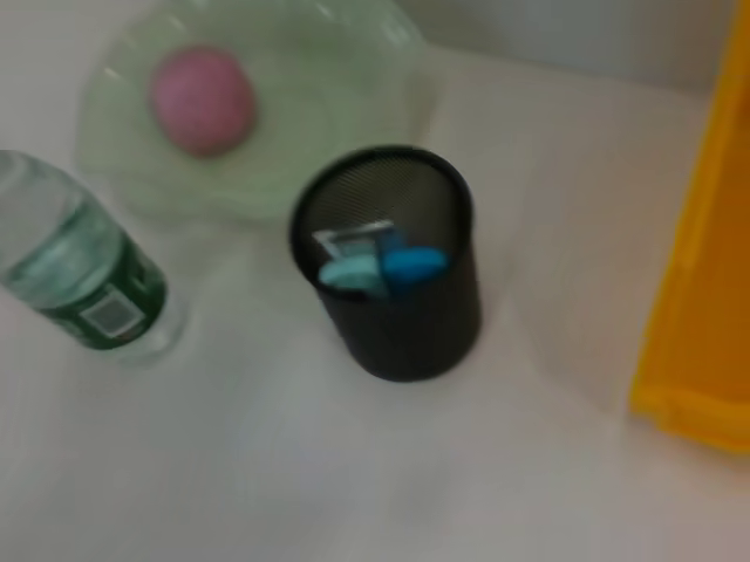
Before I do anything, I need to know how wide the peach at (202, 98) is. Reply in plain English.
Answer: roughly 6.2 cm
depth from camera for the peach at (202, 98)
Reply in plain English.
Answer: The peach at (202, 98) sits about 43.9 cm away.
